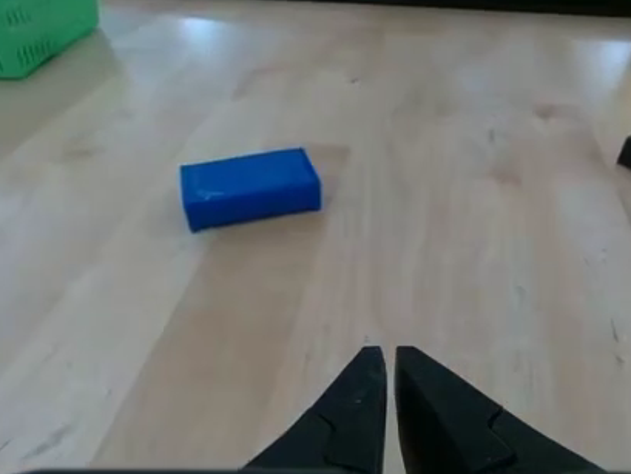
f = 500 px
How long is it, the blue block? Answer in mm. A rough figure will do. Say it as you would aloud.
=> Sixty-one millimetres.
